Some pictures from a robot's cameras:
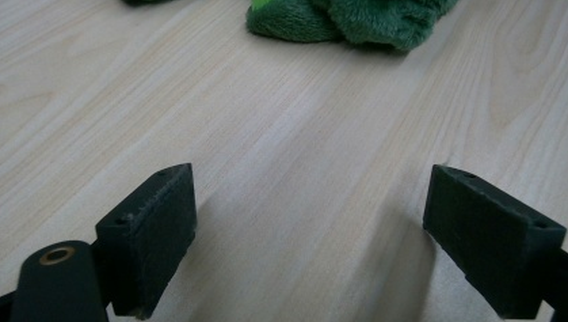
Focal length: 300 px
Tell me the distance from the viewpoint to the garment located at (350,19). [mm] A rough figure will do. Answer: Roughly 129 millimetres from the viewpoint.
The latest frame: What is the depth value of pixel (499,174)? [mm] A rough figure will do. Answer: The depth is 114 millimetres.
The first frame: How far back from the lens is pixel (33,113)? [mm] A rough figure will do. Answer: Its depth is about 125 millimetres.
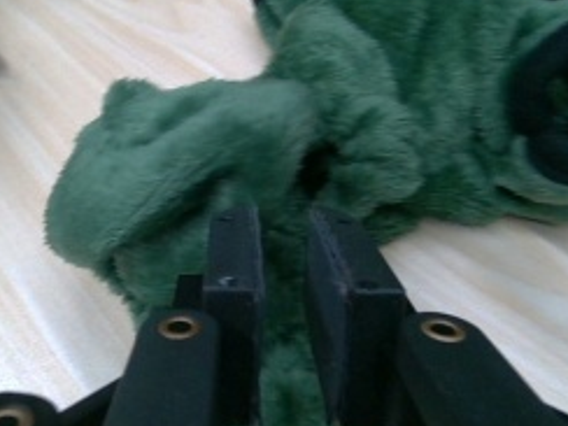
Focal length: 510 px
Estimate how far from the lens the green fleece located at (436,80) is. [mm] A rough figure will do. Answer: Roughly 169 millimetres.
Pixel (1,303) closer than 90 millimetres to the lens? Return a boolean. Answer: false
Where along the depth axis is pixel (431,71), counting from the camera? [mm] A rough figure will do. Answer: Somewhere near 171 millimetres.
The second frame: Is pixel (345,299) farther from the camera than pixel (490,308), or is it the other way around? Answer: pixel (490,308)
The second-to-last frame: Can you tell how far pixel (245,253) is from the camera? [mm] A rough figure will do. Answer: That's 100 millimetres.
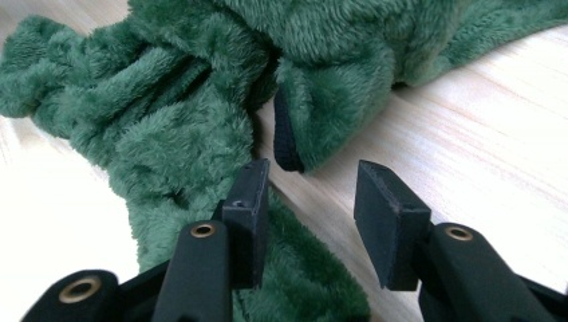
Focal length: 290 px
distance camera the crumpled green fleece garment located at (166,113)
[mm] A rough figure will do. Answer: That's 135 millimetres.
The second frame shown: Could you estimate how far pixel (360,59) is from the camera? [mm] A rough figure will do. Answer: That's 174 millimetres.
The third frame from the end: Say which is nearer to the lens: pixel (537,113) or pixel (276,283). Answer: That would be pixel (276,283).
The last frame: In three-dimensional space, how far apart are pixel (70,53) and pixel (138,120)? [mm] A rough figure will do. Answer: Estimated: 65 millimetres.
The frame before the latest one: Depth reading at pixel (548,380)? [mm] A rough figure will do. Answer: Its depth is about 151 millimetres.
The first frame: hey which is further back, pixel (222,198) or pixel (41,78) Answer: That would be pixel (41,78).
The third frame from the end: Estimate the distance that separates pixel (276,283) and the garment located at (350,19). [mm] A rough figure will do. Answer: The distance is about 112 millimetres.
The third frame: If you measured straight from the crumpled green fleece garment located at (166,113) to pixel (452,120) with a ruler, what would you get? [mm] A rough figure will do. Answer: It comes to 130 millimetres.
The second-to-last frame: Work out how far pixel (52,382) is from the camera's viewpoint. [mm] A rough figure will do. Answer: About 152 millimetres from the camera.
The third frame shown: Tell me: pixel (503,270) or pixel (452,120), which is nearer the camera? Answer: Pixel (503,270) is closer to the camera.
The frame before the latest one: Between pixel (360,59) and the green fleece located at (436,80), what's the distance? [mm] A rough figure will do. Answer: Around 26 millimetres.
